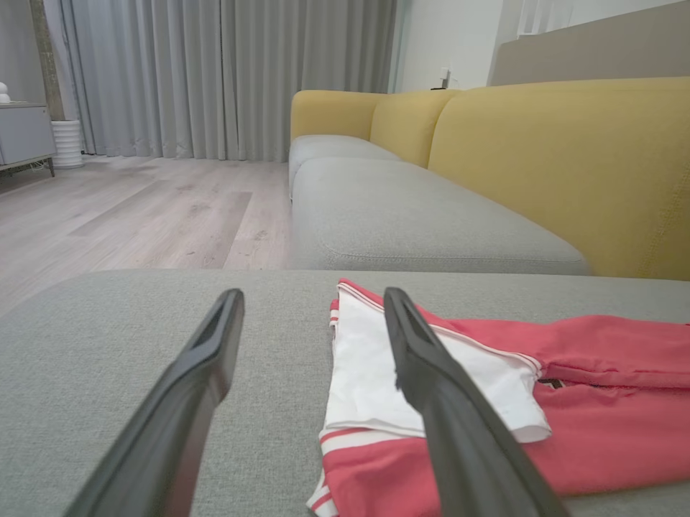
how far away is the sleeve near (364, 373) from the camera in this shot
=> Approximately 24.1cm.
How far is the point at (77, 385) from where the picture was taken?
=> That's 22.9cm.
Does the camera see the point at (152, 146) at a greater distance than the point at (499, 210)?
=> Yes
